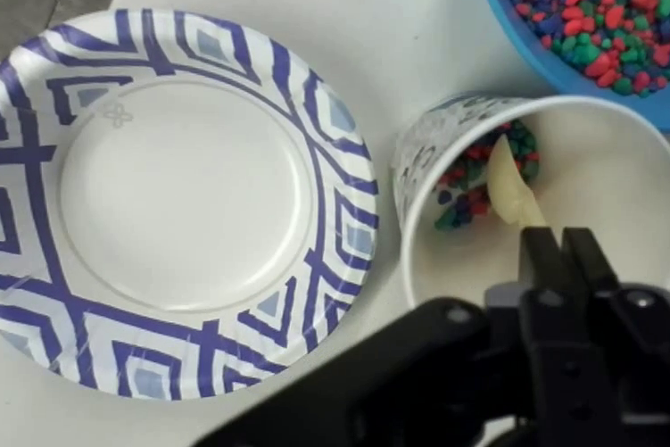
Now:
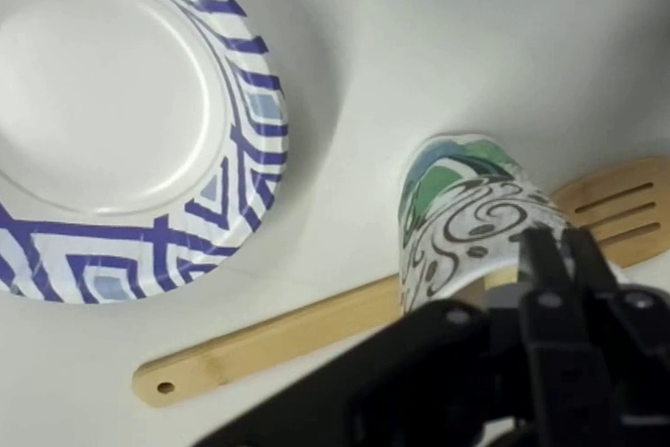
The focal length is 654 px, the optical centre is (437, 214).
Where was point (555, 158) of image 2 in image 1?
hidden
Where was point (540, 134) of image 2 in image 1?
hidden
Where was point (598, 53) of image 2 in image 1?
hidden
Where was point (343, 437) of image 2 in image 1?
on the gripper
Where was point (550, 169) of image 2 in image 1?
hidden
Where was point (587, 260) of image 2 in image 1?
on the gripper
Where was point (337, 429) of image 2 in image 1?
on the gripper
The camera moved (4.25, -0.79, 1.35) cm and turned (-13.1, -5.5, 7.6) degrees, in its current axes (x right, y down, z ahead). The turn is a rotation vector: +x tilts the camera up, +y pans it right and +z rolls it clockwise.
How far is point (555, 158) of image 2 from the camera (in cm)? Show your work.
Same point in image 1: hidden, so can't triangulate
Estimated depth ~ 32.2 cm
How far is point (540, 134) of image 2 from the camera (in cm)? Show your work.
Same point in image 1: hidden, so can't triangulate
Estimated depth ~ 31.4 cm
